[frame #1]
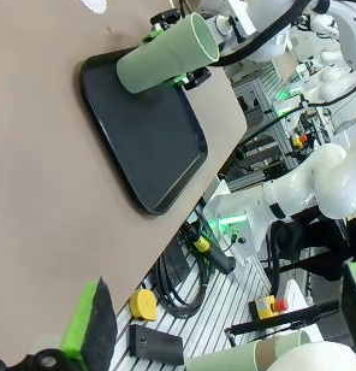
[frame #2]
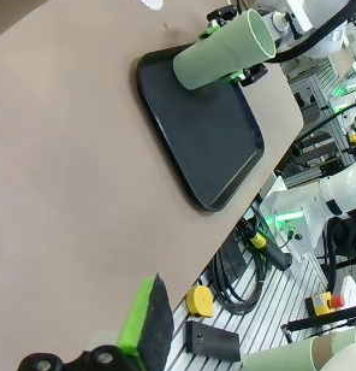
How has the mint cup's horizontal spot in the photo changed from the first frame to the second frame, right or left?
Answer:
Right
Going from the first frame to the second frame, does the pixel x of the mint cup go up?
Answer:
Yes
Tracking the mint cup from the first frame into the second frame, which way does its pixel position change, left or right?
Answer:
Right
